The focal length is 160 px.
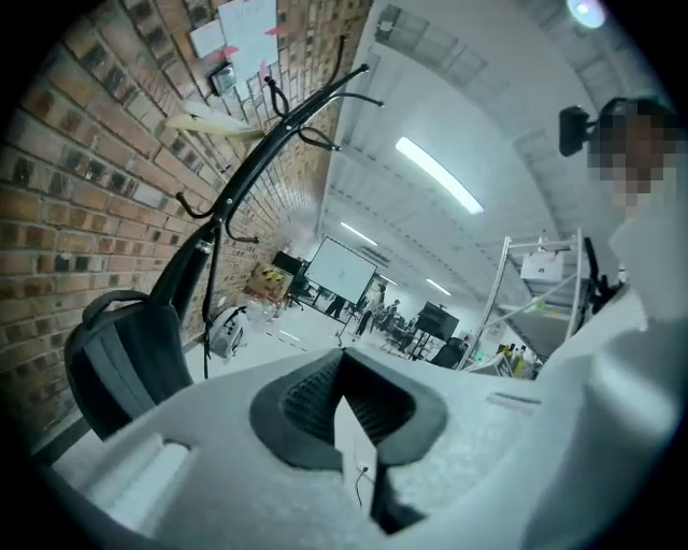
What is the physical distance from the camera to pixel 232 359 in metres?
1.162

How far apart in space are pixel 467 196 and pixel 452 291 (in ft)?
11.295

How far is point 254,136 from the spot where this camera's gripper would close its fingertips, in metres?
0.482

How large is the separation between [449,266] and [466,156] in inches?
130.11

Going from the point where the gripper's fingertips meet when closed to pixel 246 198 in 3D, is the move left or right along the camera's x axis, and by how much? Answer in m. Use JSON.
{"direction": "left", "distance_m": 0.590}

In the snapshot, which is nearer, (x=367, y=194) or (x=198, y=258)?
(x=198, y=258)

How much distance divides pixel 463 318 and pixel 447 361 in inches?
110.50

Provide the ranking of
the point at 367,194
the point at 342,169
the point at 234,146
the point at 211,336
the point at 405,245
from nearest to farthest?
the point at 234,146 → the point at 211,336 → the point at 342,169 → the point at 367,194 → the point at 405,245

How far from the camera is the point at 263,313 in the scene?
1805mm

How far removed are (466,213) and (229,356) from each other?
11.175 ft

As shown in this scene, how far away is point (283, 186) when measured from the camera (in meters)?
1.209

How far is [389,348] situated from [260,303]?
3.368 m

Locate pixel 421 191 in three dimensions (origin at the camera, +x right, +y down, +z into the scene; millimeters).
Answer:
(1236, -1291, 2258)

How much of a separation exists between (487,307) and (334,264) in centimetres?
247.9

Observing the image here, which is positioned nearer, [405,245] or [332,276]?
[332,276]

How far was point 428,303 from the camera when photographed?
11.620 feet

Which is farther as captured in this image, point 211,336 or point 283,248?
point 283,248

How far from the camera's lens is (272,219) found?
4.645 feet

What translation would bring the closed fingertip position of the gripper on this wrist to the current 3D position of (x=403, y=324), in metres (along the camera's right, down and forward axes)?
(1.535, 1.273, 3.808)

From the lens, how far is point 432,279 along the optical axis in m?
4.020

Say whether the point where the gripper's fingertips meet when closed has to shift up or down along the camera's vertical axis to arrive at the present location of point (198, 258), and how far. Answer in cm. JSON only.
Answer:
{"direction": "up", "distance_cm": 8.9}

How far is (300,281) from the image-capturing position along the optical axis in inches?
151.01

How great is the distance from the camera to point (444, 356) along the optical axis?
73.88 inches

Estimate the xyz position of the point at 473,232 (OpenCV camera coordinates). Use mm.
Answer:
(2239, -706, 2317)

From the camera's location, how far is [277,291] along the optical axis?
5.671 ft

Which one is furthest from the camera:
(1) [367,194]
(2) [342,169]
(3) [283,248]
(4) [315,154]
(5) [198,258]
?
(1) [367,194]

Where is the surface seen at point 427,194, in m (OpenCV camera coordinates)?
(1.324, -1.244, 2.255)
